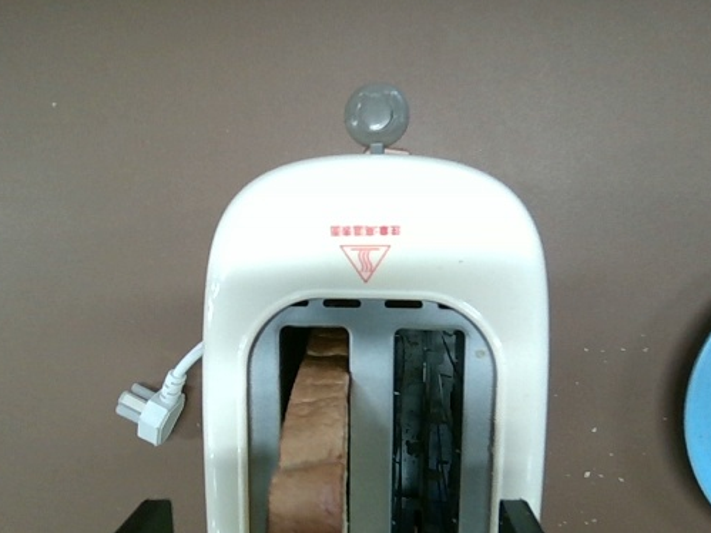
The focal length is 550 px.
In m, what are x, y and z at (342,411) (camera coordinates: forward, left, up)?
(0.172, 0.004, -0.046)

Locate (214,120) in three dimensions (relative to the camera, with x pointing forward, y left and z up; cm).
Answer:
(35.6, 8.8, 9.1)

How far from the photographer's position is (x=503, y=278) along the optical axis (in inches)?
7.49

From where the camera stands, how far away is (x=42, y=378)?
37.9 centimetres

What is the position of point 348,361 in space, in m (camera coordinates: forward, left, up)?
(0.209, 0.003, -0.036)

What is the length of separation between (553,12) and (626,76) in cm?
5.8

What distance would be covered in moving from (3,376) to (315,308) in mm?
300

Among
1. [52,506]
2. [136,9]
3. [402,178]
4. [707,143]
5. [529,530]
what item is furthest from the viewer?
[52,506]

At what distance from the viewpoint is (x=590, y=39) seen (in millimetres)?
332

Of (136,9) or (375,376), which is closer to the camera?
(375,376)

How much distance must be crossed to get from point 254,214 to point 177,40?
215 millimetres

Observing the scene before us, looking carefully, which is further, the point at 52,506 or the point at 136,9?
the point at 52,506

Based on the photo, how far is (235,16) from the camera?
35.0cm

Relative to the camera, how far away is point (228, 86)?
353mm

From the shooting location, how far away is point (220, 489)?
0.20 meters

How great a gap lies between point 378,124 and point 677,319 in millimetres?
248

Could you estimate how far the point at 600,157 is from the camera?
0.34m

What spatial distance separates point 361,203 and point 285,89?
0.19 metres

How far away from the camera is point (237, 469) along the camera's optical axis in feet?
0.66

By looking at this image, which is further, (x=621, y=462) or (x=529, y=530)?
(x=621, y=462)

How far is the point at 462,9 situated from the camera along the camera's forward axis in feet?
1.11

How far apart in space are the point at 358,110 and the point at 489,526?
16.1cm

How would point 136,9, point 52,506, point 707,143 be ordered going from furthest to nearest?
point 52,506 > point 136,9 > point 707,143
